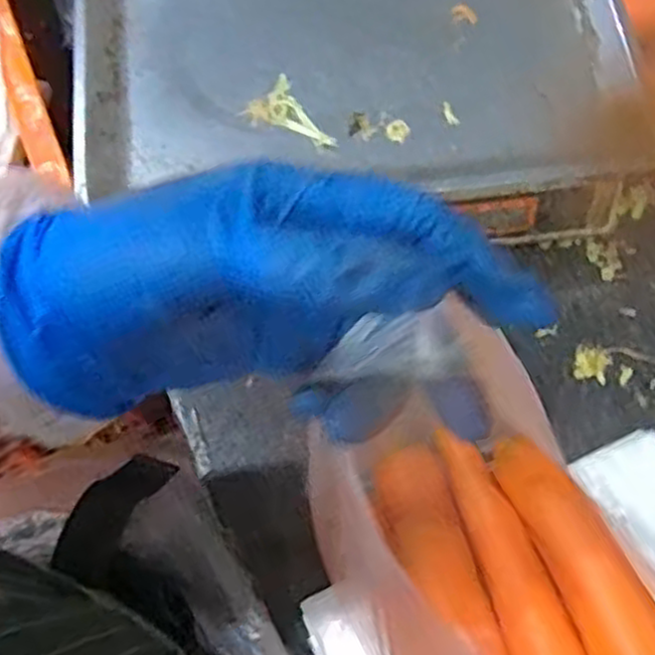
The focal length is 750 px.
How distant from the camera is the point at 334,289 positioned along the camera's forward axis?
0.570ft

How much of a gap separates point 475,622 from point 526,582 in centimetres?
3.4

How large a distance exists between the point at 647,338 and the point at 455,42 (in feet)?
0.739

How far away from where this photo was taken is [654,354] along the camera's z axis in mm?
476

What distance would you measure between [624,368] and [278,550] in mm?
244

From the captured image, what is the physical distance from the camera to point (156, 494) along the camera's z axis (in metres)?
0.452

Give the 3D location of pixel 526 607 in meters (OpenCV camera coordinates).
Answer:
(0.099, 0.139, 0.377)

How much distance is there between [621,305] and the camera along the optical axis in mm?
489

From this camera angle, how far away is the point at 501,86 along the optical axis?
1.453 ft

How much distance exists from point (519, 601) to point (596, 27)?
0.334 metres

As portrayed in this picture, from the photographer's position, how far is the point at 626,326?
1.587ft

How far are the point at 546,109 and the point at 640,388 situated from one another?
0.185 metres

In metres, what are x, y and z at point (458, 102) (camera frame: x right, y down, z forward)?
(0.079, -0.136, 0.441)

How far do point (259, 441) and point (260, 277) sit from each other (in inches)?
12.20

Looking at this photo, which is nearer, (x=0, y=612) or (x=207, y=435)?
(x=0, y=612)

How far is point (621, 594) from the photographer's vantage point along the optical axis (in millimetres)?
358

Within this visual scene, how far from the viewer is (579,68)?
1.451 feet

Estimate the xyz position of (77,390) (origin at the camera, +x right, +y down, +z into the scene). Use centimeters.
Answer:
(-6.7, 1.7, 20.3)

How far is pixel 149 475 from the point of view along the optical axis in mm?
464
